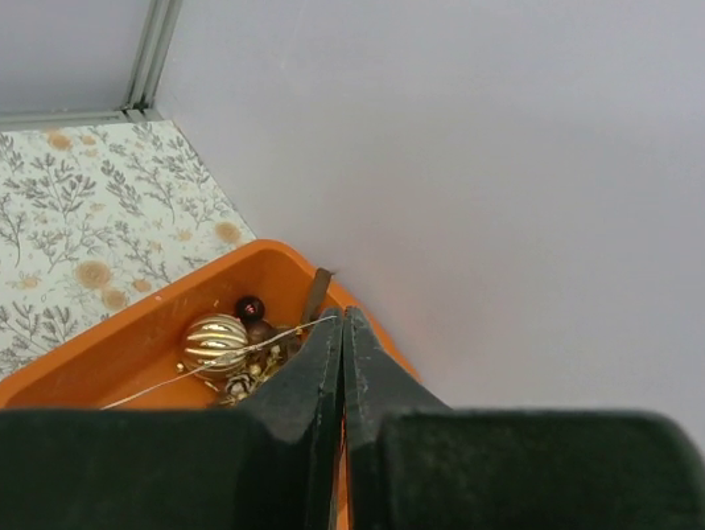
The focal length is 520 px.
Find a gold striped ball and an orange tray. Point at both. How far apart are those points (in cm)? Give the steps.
Gold striped ball: pixel (214, 339), depth ~ 54.9 cm
Orange tray: pixel (126, 354), depth ~ 50.9 cm
Gap in the image plane ~ 7.8 cm
Depth gap = 54.9 - 50.9 = 4.0 cm
Total distance = sqrt(gap in the image plane**2 + depth gap**2) = sqrt(7.8**2 + 4.0**2) = 8.8 cm
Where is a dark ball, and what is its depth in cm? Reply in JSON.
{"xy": [250, 309], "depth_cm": 64.3}
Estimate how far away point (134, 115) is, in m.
0.835
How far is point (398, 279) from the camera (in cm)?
62.1
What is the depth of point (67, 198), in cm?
65.3
